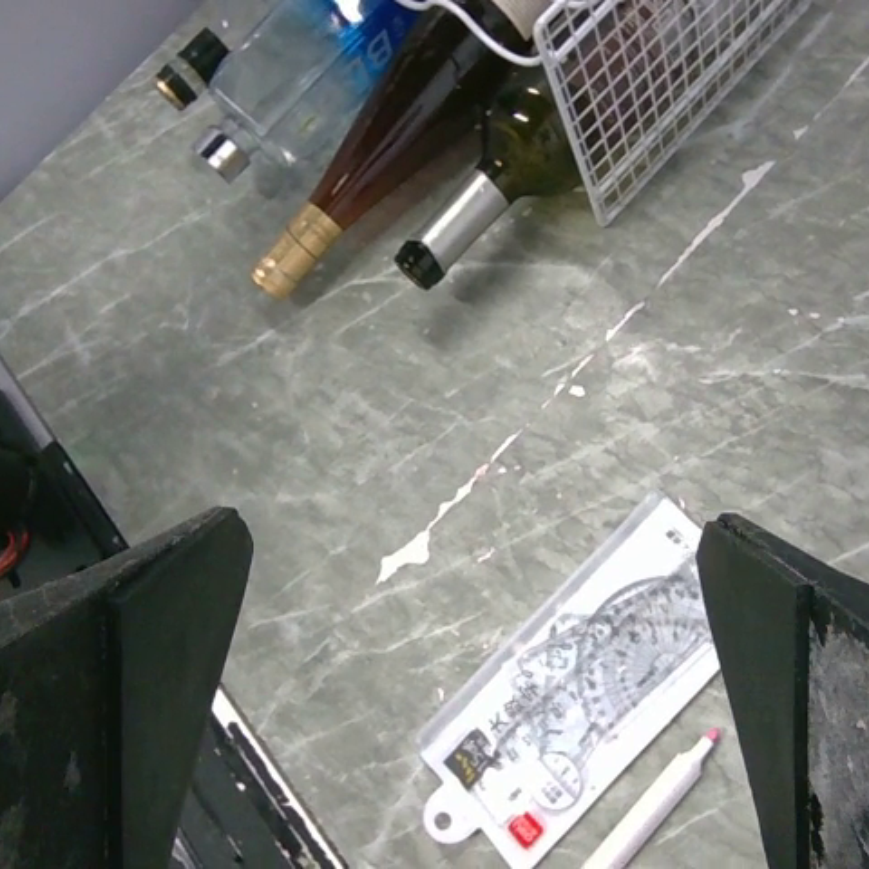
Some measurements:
How much reach is still needed along the approach axis to get level with the brown bottle seen at (442, 76)? Give it in cm. Number only.
39.0

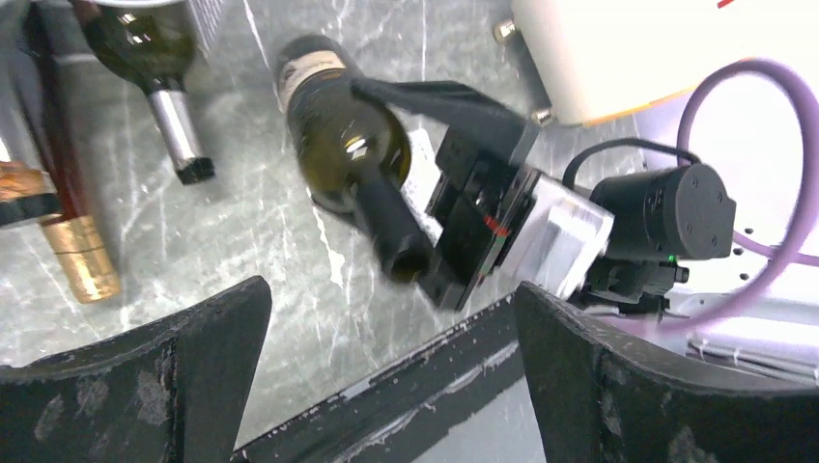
How much reach is still needed along the approach axis to get level with the wine bottle seen at (72, 235)? Give it in cm. Number only.
9.9

